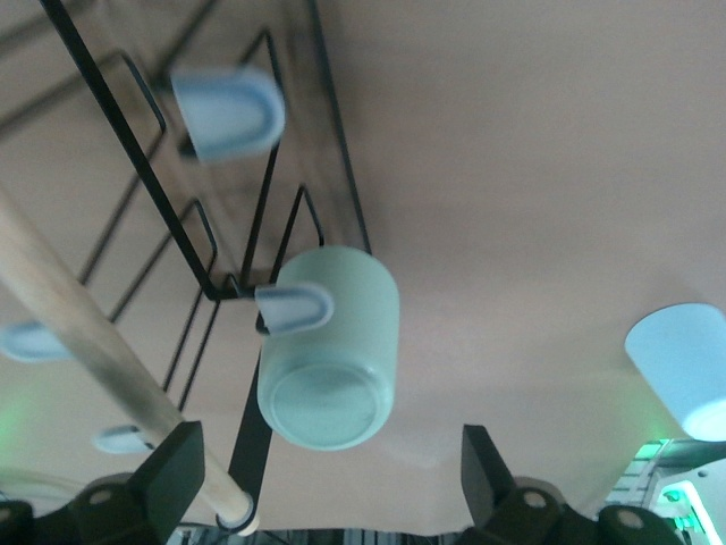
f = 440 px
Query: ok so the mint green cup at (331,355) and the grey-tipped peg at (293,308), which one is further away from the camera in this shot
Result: mint green cup
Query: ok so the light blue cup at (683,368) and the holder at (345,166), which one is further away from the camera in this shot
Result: light blue cup
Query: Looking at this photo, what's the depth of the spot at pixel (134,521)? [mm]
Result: 97
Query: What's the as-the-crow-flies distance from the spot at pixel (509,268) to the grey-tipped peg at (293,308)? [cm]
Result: 21.9
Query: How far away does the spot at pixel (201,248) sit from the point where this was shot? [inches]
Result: 12.7
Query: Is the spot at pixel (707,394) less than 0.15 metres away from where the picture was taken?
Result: Nope
